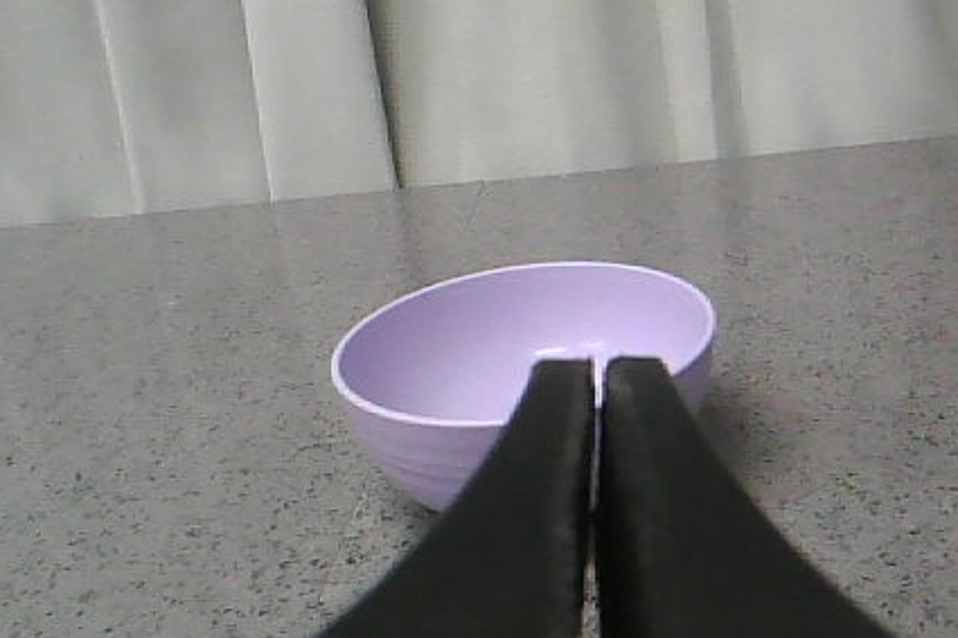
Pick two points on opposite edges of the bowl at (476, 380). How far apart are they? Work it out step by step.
Physical size: about 13.2 cm
Edges: (356, 429), (699, 290)
Apparent size = sqrt((699 - 356)^2 + (429 - 290)^2) = 370 px
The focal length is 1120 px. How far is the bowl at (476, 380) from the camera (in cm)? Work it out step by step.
Depth = focal length * physical size / apparent size = 1120 * 13.2 / 370 = 40.0 cm
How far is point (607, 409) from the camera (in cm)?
10.3
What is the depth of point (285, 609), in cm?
35.0
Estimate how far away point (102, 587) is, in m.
0.372
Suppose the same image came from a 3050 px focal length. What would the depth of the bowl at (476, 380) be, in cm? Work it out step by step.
Depth = focal length * physical size / apparent size = 3050 * 13.2 / 370 = 108.8 cm
